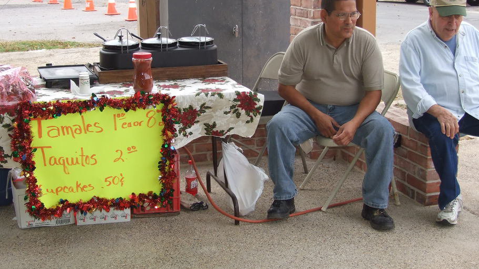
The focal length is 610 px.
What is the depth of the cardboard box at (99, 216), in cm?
372.7
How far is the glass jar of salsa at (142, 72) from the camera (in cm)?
351.4
